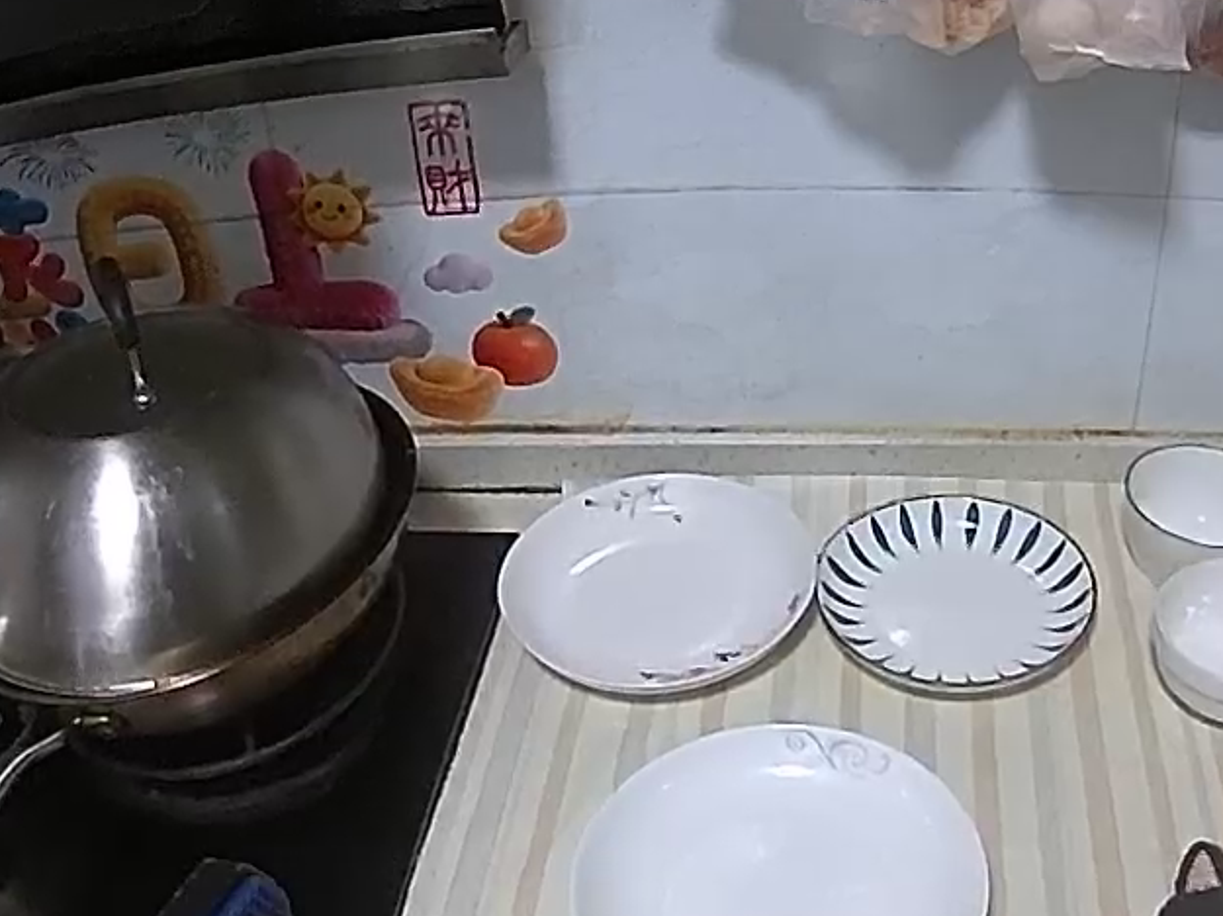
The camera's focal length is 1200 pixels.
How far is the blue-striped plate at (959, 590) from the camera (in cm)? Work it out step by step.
Real span ≈ 18.0 cm
Opposite edges: (817, 588), (1094, 605)
Apparent span = √((1094 - 817)² + (605 - 588)²) = 278 px
Depth = focal length · real span / apparent span = 1200 · 18.0 / 278 = 77.7 cm
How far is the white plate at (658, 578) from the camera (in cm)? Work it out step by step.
Real span ≈ 20.4 cm
Opposite edges: (500, 602), (812, 574)
Apparent span = √((812 - 500)² + (602 - 574)²) = 313 px
Depth = focal length · real span / apparent span = 1200 · 20.4 / 313 = 78.2 cm
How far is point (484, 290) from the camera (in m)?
0.722
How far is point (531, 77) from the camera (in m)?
0.636
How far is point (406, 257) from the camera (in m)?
0.706
